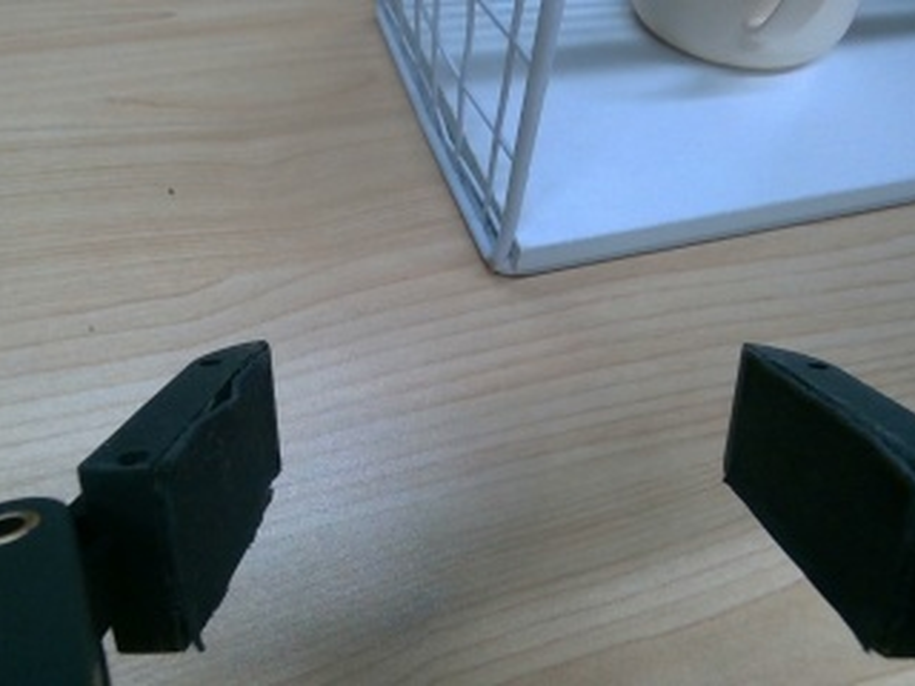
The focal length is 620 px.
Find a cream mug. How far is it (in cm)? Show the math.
Pixel: (753, 35)
Edge pixels: (659, 34), (842, 34)
Apparent size = 842 - 659 = 183 px
Physical size ≈ 6.7 cm
Depth = focal length · physical size / apparent size = 620 · 6.7 / 183 = 22.7 cm
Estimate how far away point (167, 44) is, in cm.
24.3
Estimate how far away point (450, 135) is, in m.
0.21
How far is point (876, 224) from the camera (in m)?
0.21
